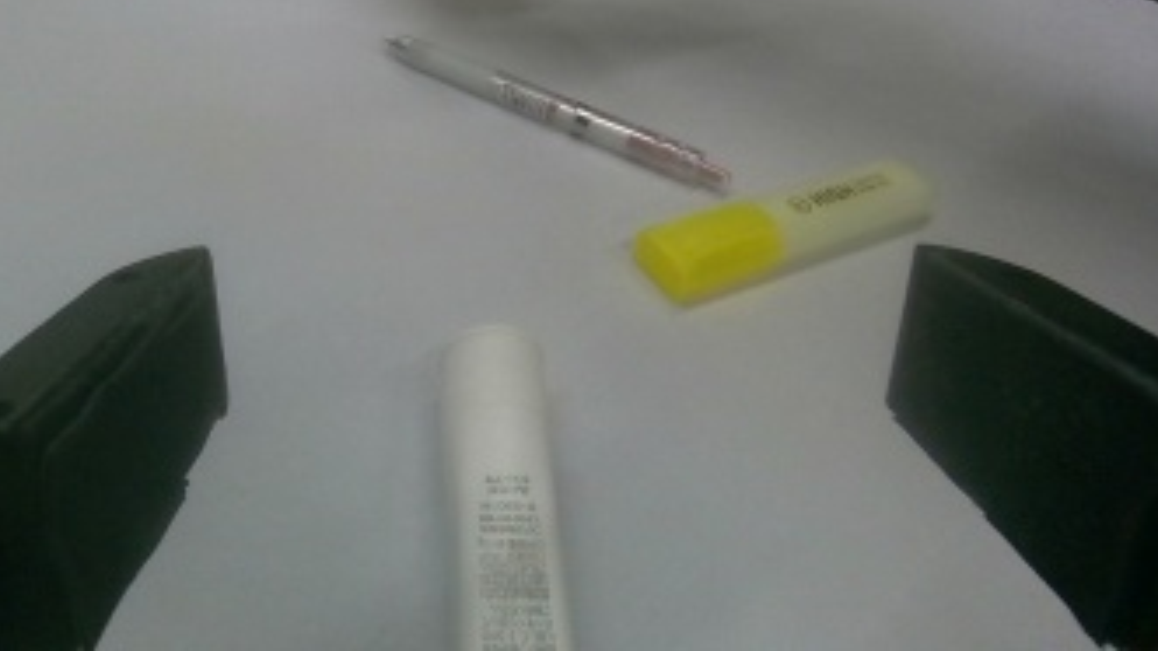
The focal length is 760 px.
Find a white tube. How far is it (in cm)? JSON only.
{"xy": [502, 484], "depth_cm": 14.4}
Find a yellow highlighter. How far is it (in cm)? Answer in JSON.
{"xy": [743, 239], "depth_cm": 22.8}
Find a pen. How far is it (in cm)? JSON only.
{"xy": [530, 99], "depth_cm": 28.7}
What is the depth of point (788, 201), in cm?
24.5
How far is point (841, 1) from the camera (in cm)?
42.9
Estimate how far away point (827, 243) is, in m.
0.243
